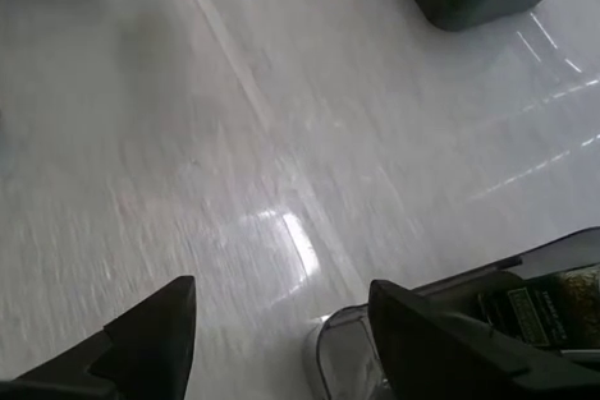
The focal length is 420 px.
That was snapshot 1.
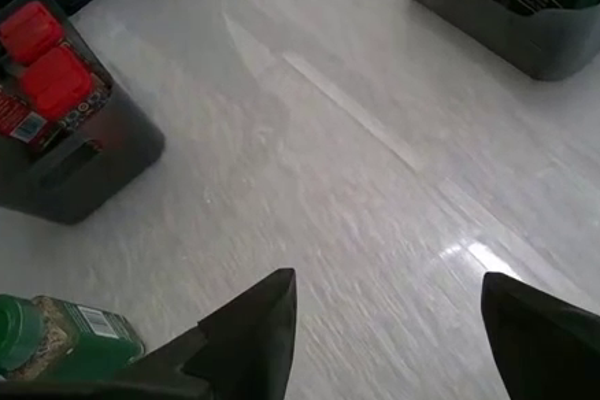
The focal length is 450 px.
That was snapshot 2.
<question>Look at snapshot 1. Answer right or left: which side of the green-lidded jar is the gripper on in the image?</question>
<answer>Left.</answer>
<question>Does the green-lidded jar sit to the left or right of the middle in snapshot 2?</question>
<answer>Left.</answer>
